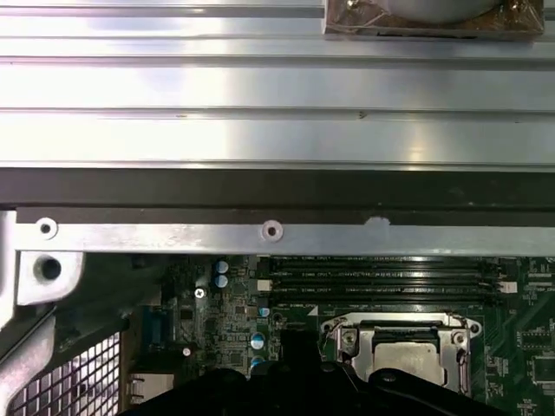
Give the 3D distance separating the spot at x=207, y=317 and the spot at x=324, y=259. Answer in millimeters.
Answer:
about 84mm
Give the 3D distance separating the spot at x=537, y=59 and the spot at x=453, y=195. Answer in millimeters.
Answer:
about 270mm
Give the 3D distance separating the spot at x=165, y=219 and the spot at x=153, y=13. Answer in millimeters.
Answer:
about 247mm
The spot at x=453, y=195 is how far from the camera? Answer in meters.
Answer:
about 0.074m
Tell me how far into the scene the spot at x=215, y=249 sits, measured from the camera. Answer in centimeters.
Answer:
about 7.5cm
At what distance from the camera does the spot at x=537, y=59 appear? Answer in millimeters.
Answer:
about 259mm
